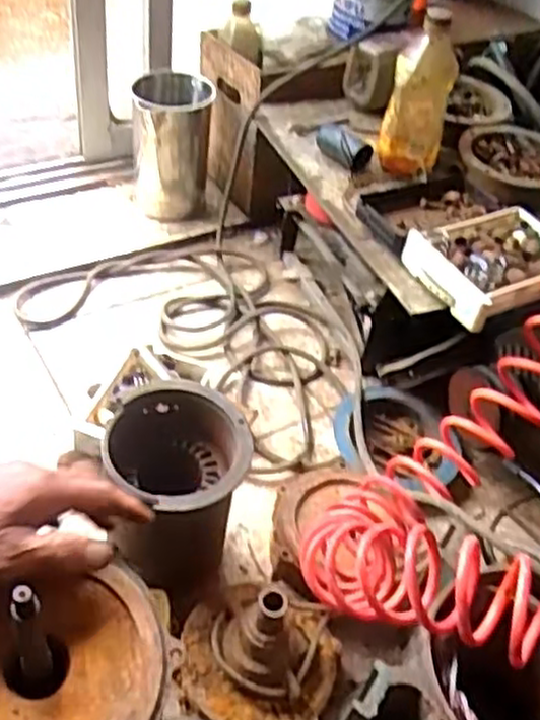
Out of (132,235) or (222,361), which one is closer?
(222,361)

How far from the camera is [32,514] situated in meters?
0.443

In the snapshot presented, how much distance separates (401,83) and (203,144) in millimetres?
470

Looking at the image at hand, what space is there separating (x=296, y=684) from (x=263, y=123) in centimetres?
77.8

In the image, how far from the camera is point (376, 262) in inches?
35.63

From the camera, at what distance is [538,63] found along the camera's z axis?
132.8 centimetres

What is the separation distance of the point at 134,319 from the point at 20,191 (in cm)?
35.3

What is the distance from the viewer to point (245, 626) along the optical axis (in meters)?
0.701

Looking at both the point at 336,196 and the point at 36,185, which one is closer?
the point at 336,196

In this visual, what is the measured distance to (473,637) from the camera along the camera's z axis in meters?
0.584

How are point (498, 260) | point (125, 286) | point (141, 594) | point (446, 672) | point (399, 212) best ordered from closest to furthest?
point (141, 594), point (446, 672), point (498, 260), point (399, 212), point (125, 286)

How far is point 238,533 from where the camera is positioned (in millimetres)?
865

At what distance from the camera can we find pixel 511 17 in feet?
4.429

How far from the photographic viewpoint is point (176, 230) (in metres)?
1.246

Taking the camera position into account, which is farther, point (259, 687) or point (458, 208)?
point (458, 208)

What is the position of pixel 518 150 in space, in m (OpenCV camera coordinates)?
(0.340, -0.289, 1.036)

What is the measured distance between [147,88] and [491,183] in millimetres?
570

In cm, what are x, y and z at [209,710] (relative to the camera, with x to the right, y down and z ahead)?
(-5.7, 32.5, 70.0)

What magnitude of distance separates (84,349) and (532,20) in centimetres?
98.4

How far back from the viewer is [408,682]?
1.906 ft

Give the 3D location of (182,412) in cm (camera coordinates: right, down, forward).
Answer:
(-9.1, 5.4, 76.9)

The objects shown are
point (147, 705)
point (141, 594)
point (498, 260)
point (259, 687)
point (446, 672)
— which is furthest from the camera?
point (498, 260)

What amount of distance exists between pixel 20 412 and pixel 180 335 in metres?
0.258
